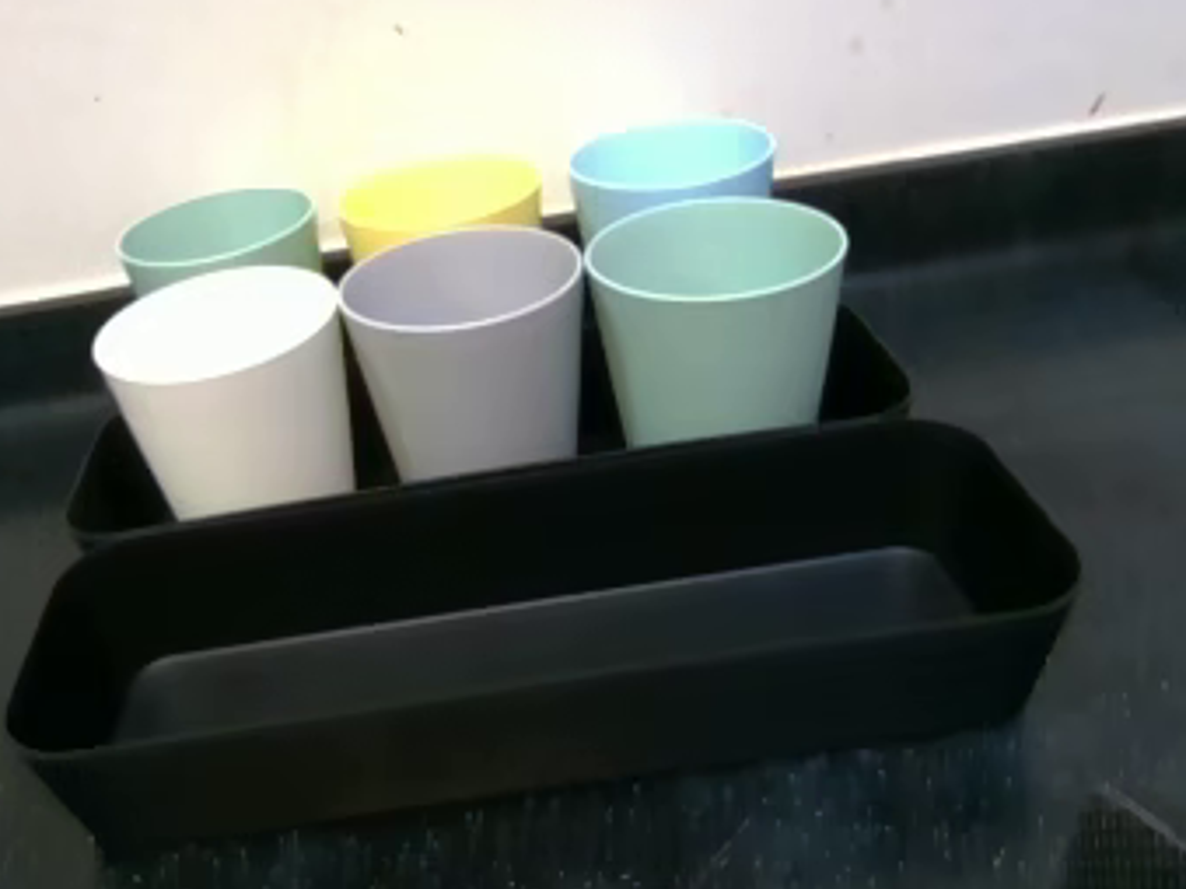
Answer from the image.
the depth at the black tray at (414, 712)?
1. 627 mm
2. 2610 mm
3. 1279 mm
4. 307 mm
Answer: 4
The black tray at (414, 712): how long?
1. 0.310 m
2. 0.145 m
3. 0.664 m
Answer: 1
